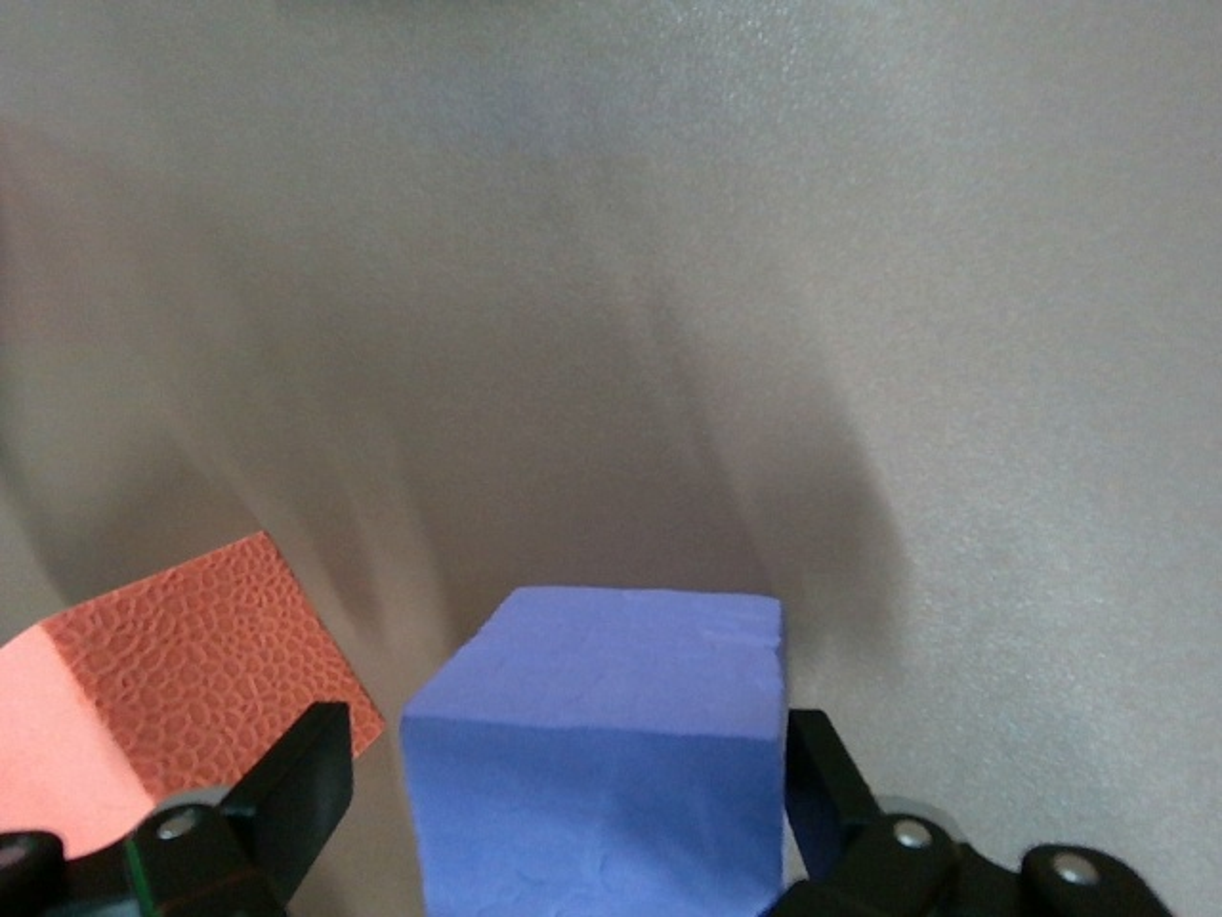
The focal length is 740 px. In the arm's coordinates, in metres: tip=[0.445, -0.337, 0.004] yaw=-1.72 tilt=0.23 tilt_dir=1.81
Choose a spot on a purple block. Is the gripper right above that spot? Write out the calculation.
Purple block: pixel (611, 725)
Where the gripper would land: (570, 746)
Gap right in the image ≈ 0.020 m
Gap up in the image ≈ 0.032 m
Image right, in the arm's axes = (cos(yaw), sin(yaw)) = (cos(-1.72), sin(-1.72)) = (-0.149, -0.989)
Image up, in the arm's axes = (-sin(yaw), cos(yaw)) = (0.989, -0.149)
Move = gap right · image right + gap up · image up = 0.020 · (-0.149, -0.989) + 0.032 · (0.989, -0.149) = (0.029, -0.025) m
New position = tip + move = (0.445, -0.337) + (0.029, -0.025) = (0.474, -0.362) m
Length of the move = √(0.029² + (-0.025)²) = 0.038 m
Lined up (within 0.02 m)? 0.038 ≥ 0.02, so no
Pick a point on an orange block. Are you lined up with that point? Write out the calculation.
Orange block: pixel (172, 671)
Where the gripper would land: (570, 746)
Gap right in the image ≈ -0.074 m
Gap up in the image ≈ 0.025 m
Image right, in the arm's axes = (cos(yaw), sin(yaw)) = (cos(-1.72), sin(-1.72)) = (-0.149, -0.989)
Image up, in the arm's axes = (-sin(yaw), cos(yaw)) = (0.989, -0.149)
Move = gap right · image right + gap up · image up = -0.074 · (-0.149, -0.989) + 0.025 · (0.989, -0.149) = (0.036, 0.069) m
New position = tip + move = (0.445, -0.337) + (0.036, 0.069) = (0.481, -0.268) m
Length of the move = √(0.036² + 0.069²) = 0.078 m
Lined up (within 0.02 m)? 0.078 ≥ 0.02, so no
